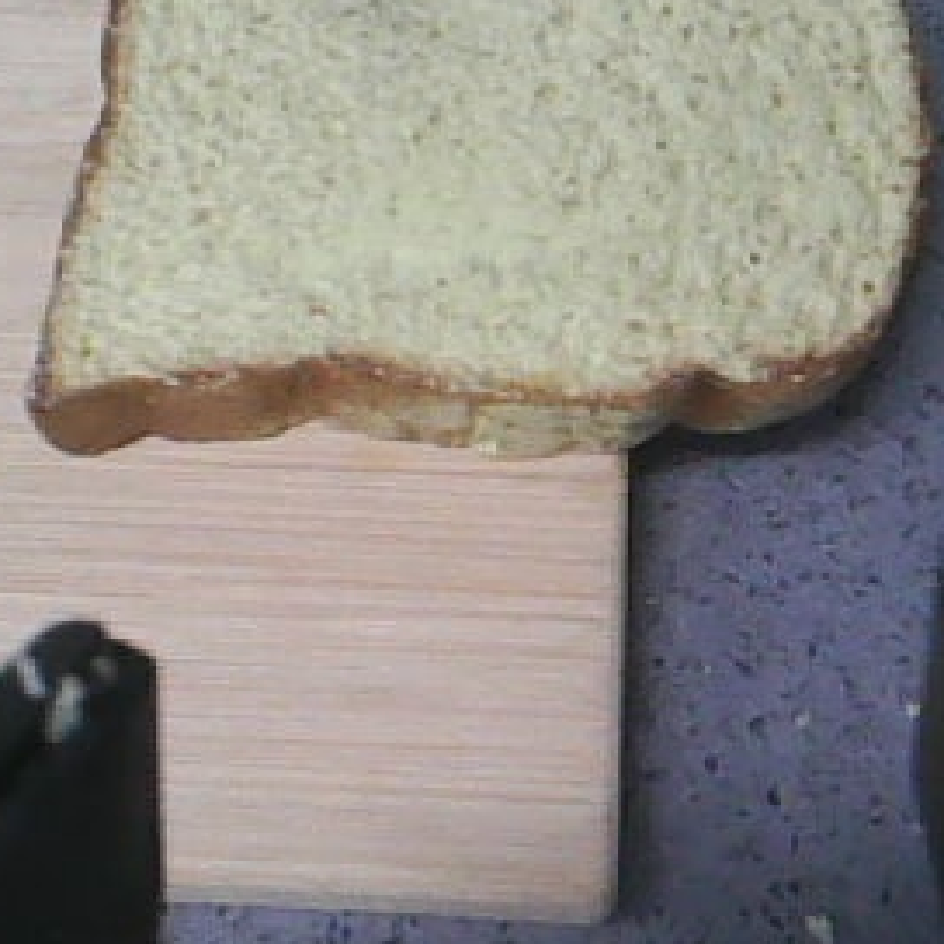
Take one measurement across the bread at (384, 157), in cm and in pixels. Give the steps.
Physical size ≈ 13.9 cm
Opposite edges: (88, 149), (920, 173)
Size in the image = sqrt((920 - 88)^2 + (173 - 149)^2) = 832 px
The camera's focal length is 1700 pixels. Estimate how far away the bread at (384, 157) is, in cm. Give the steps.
Depth = focal length * physical size / size in the image = 1700 * 13.9 / 832 = 28.4 cm
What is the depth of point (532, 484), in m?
0.27
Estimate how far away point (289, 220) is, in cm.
28.1
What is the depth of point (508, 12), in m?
0.30
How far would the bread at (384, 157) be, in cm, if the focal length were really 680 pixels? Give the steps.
Depth = focal length * physical size / size in the image = 680 * 13.9 / 832 = 11.4 cm
